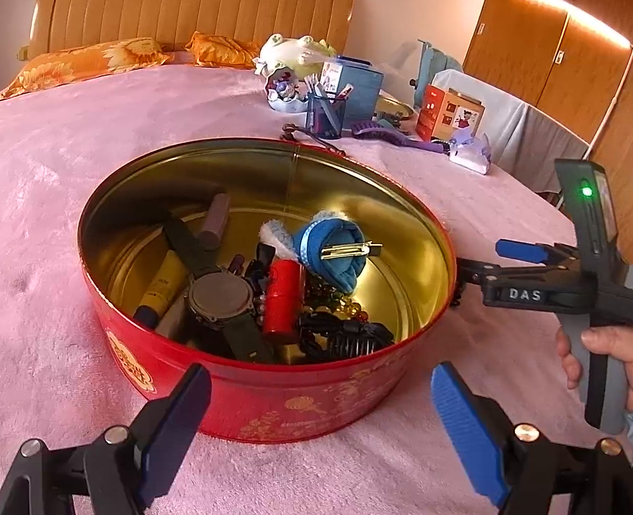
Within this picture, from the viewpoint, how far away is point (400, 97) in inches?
83.62

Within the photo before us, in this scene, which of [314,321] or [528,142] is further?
[528,142]

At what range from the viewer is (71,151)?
411mm

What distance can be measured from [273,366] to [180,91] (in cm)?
86.2

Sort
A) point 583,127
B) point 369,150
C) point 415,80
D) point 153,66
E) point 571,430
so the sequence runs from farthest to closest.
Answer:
point 415,80 → point 583,127 → point 153,66 → point 369,150 → point 571,430

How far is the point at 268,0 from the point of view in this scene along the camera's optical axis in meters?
1.366

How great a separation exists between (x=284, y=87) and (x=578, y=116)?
174.7 centimetres

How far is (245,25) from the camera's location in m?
1.406

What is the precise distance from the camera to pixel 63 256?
0.242m

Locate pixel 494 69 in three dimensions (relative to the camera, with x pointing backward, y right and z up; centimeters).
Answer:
(-183.0, 126.1, 137.5)

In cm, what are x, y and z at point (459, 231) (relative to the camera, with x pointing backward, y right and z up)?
(-46.3, 21.4, 4.1)

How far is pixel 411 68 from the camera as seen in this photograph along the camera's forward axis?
6.548ft

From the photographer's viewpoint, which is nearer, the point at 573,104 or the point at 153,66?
the point at 153,66

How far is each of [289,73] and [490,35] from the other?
197.2 centimetres

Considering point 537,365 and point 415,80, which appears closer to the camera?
point 537,365

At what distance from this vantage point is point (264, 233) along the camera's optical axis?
288mm

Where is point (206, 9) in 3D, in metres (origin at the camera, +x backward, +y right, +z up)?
(-1.276, -0.563, 1.294)

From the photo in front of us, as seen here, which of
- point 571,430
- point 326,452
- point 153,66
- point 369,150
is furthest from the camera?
point 153,66

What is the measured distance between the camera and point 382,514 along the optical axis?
13.3 cm

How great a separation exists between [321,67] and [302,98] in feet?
1.374

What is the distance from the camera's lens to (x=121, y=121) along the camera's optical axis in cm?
52.7

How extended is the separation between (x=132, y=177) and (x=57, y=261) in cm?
10.9

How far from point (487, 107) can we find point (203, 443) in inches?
58.10
